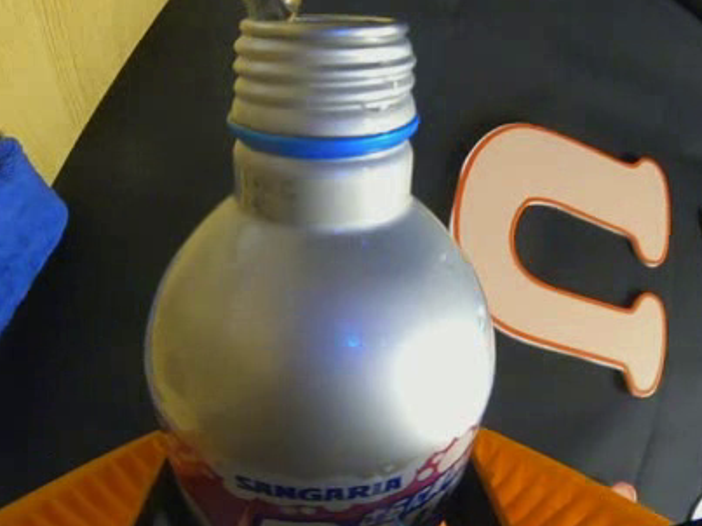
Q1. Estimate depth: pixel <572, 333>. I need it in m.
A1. 0.529 m

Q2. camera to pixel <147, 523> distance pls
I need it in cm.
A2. 9.5 cm

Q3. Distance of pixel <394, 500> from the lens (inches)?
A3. 3.7 in

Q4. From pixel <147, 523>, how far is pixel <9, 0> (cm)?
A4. 31.2 cm

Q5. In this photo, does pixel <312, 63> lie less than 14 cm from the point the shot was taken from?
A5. yes

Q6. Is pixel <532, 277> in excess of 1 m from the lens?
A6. no

